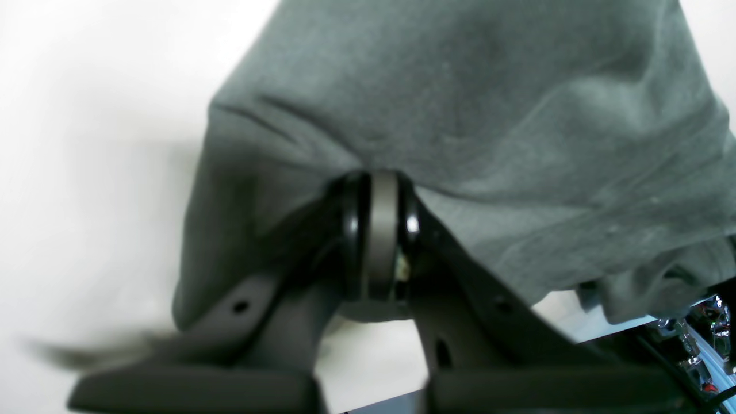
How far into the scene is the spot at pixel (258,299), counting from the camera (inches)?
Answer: approximately 2.5 in
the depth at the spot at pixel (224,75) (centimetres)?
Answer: approximately 9.5 cm
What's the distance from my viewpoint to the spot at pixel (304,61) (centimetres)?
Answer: approximately 9.3 cm
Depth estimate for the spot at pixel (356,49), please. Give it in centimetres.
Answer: approximately 9.5 cm
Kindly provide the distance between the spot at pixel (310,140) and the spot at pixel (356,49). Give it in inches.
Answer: approximately 1.3 in
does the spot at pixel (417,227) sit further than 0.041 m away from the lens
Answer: yep
